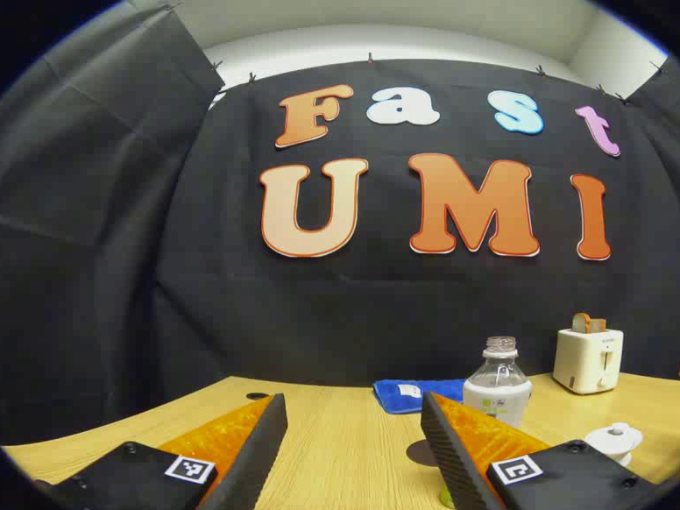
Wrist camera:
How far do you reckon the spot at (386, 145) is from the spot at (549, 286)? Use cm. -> Around 63.2 cm.
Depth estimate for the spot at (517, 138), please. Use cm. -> Around 65.5 cm.
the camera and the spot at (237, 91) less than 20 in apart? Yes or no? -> No.
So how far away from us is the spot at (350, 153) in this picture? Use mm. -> Around 743 mm.
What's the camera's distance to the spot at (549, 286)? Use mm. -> Around 588 mm.
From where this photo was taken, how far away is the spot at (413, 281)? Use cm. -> Around 66.9 cm.
